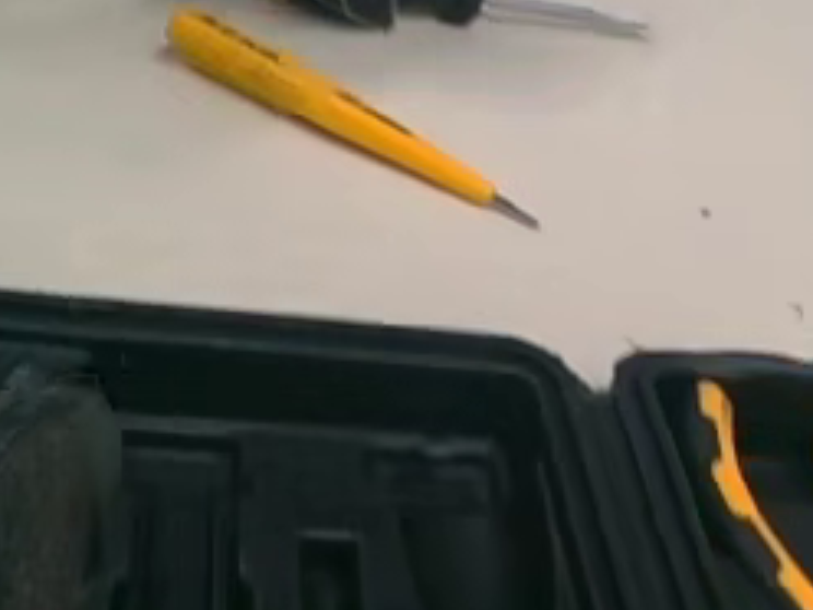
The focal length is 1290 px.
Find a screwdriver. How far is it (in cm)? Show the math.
Location: (231, 57)
Opposite edges: (169, 26), (497, 190)
Size in the image = √((497 − 169)² + (190 − 26)²) = 367 px
Physical size ≈ 10.8 cm
Distance = focal length × physical size ÷ size in the image = 1290 × 10.8 ÷ 367 = 38.0 cm
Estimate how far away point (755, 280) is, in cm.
35.7
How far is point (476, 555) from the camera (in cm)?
23.3
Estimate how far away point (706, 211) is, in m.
0.38
